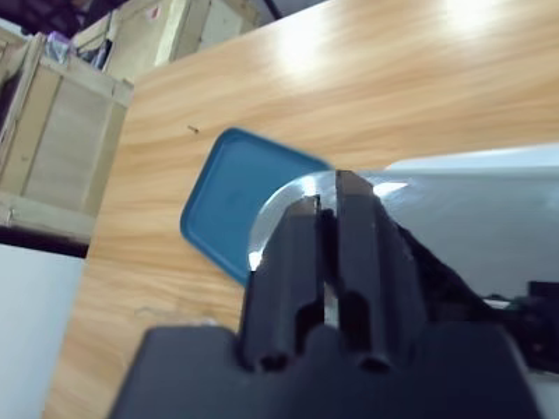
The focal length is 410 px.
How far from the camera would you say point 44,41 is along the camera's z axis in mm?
994

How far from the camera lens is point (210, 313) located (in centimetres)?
52.0

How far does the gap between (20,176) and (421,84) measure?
0.868m

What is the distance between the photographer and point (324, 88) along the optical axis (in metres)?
0.501

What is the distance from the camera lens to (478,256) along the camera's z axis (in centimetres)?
10.6

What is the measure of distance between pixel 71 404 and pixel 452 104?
71.0cm

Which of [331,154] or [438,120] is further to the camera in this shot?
[331,154]

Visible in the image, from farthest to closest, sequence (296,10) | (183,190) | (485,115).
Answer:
1. (296,10)
2. (183,190)
3. (485,115)

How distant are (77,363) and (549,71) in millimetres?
768

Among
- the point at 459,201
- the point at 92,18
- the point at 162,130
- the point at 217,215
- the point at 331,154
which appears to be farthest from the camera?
the point at 92,18

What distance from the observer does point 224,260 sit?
0.524 m

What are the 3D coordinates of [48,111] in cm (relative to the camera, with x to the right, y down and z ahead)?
(-50.9, -21.7, 98.9)

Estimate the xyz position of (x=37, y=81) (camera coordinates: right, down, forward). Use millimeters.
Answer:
(-524, -277, 974)

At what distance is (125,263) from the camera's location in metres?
0.700

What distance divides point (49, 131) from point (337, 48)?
0.751 meters

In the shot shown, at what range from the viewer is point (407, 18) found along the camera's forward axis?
0.447 m

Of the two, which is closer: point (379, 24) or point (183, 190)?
point (379, 24)

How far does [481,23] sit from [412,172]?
0.327m

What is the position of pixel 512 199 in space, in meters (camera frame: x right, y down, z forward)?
(0.063, -0.003, 0.108)

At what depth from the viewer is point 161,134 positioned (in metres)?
0.745

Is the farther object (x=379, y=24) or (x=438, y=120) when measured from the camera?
(x=379, y=24)

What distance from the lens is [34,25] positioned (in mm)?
2210

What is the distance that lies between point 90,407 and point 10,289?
0.265 m
